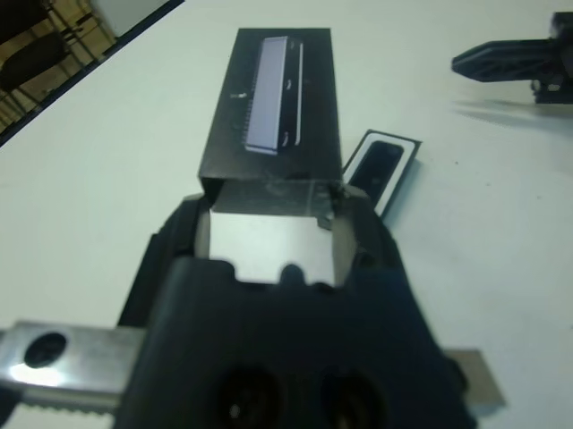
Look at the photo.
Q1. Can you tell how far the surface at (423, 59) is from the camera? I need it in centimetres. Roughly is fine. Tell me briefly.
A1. In this image, the depth of the surface at (423, 59) is roughly 32 centimetres.

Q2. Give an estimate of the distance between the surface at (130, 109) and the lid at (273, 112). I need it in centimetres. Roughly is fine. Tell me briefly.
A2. Between the surface at (130, 109) and the lid at (273, 112), the distance is 38 centimetres.

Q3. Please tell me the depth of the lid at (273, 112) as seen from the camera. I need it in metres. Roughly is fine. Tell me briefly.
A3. The lid at (273, 112) sits 0.11 metres from the camera.

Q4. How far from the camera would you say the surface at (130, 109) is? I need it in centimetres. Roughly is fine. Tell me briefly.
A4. Relative to the camera, the surface at (130, 109) sits at a depth of 40 centimetres.

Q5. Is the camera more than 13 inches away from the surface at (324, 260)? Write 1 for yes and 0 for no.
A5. 0

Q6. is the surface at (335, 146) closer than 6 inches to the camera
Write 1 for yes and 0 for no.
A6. 1

